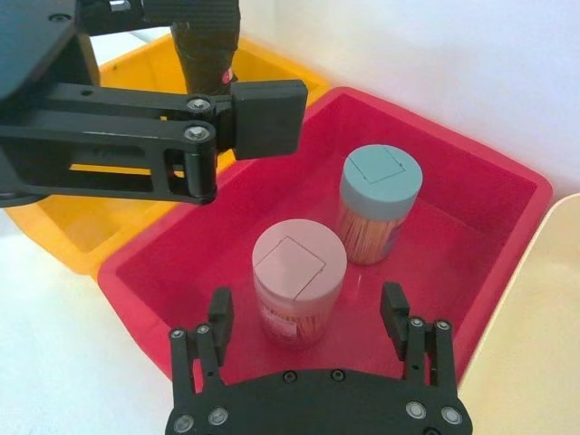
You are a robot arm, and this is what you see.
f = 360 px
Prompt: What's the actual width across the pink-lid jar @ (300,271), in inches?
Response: About 1.9 in.

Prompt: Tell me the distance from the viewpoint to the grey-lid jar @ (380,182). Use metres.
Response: 0.219 m from the camera.

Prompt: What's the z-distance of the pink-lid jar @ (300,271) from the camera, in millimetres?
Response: It's 182 mm away.

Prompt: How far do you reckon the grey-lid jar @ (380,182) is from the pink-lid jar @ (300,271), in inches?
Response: Approximately 3.1 in.

